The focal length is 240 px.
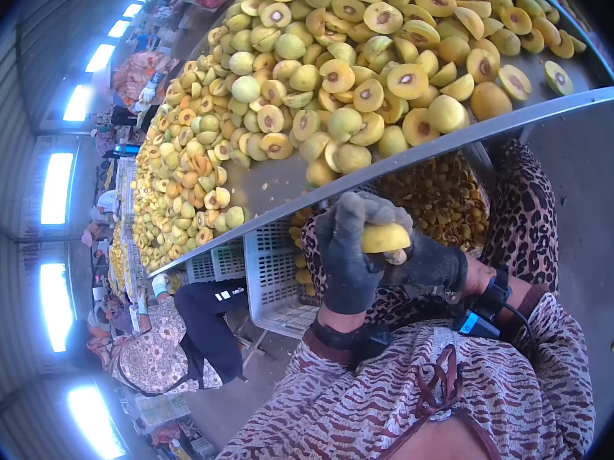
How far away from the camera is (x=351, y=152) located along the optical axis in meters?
0.36

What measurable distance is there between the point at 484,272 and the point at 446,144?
17.8 cm

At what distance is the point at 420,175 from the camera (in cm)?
65.8

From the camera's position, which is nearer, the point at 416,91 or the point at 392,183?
the point at 416,91

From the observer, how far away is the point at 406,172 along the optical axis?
2.253 feet

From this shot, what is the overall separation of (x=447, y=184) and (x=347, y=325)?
0.57 m

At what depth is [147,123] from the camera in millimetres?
1416

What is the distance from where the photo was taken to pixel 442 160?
23.91 inches

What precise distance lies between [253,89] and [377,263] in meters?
0.44

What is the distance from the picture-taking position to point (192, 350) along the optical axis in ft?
2.48

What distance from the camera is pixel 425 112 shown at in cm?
29.6

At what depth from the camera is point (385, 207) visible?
0.722ft

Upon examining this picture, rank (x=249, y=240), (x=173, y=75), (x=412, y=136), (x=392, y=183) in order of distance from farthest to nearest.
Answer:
(x=173, y=75)
(x=249, y=240)
(x=392, y=183)
(x=412, y=136)

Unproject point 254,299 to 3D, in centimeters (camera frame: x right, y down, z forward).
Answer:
(-19.1, 25.2, 81.9)

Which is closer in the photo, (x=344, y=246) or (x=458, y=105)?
(x=344, y=246)

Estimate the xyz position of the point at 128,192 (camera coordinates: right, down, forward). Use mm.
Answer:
(-1346, -295, 1388)

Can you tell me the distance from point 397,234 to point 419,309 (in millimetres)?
248

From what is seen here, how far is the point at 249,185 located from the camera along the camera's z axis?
610mm

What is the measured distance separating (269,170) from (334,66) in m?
0.30

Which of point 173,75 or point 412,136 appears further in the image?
point 173,75

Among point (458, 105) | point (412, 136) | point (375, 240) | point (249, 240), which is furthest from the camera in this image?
point (249, 240)

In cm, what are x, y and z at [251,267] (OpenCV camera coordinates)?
(-19.9, 13.5, 82.0)

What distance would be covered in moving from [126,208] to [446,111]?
190.1 centimetres
